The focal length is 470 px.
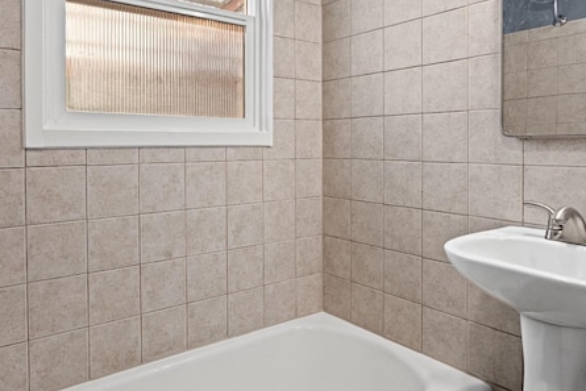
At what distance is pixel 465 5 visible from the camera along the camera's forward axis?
66.8 inches

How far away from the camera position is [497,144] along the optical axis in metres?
1.65

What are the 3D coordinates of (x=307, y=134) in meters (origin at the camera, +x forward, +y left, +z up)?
(2.27, -0.07, 0.29)

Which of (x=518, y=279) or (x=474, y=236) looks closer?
(x=518, y=279)

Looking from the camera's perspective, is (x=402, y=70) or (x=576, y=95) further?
(x=402, y=70)

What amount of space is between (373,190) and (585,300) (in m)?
1.10

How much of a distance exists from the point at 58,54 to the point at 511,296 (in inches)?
62.6

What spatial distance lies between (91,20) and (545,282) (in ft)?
5.44

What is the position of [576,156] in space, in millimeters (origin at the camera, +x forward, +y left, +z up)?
(1472, -857, 123)

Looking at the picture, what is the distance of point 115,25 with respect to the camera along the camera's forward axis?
1733 mm

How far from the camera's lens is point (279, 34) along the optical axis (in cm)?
212

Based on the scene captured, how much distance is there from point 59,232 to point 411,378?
4.57ft

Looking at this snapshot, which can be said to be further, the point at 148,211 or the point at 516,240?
the point at 148,211

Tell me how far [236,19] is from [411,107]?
846 millimetres

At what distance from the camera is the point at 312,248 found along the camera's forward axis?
2.35 metres

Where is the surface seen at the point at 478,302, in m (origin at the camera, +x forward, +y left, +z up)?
(1.76, -0.66, -0.38)

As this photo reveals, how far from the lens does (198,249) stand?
1933mm

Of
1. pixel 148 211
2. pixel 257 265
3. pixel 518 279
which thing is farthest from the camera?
pixel 257 265

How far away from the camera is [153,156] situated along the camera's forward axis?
178 centimetres

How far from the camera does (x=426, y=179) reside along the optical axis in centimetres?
189

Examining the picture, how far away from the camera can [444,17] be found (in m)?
1.77

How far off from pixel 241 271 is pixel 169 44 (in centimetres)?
101

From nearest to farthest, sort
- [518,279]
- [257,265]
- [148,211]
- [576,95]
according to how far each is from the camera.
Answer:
[518,279], [576,95], [148,211], [257,265]
